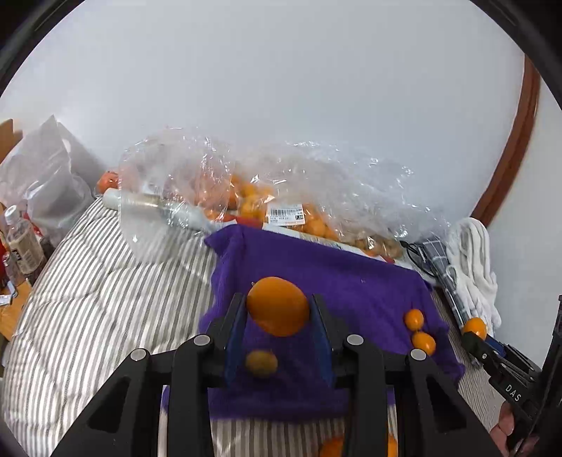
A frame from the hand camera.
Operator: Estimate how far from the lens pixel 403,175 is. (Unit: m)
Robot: Roughly 0.331 m from the viewpoint.
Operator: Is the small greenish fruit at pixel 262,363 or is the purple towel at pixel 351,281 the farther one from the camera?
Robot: It would be the purple towel.
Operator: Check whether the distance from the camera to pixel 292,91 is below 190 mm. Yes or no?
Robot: no
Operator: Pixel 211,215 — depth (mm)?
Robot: I'd say 271 mm.
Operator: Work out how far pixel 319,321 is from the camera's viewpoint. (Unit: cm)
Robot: I'd say 9.1 cm.
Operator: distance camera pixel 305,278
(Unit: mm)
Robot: Roughly 280 mm.
